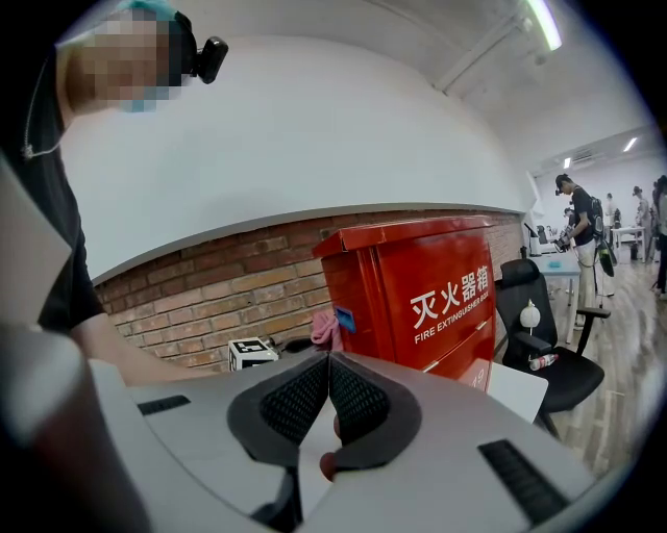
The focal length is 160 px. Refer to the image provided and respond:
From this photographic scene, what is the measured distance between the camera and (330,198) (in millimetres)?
468

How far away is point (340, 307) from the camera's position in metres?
0.269

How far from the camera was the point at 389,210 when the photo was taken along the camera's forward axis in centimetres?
63.1

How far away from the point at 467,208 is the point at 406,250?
1.096 meters

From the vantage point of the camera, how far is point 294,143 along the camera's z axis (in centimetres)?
43.6

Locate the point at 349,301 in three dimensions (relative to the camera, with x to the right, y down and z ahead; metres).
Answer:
(0.026, 0.043, 0.223)

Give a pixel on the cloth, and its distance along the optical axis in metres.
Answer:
(325,329), 0.302 metres

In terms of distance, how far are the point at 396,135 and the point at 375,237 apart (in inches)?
30.11

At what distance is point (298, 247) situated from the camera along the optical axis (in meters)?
0.576

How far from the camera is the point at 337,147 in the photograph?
0.481 metres

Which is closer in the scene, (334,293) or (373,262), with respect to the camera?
(373,262)

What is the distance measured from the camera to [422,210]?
2.489 ft

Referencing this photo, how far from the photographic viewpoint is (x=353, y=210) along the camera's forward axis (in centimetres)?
55.0

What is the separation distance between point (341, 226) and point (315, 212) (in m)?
0.163

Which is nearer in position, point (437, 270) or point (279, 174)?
point (437, 270)

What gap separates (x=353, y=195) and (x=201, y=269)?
59.5 cm

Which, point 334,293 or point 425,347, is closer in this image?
point 425,347

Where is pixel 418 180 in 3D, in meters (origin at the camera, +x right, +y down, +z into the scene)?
(0.383, -0.399, 0.584)
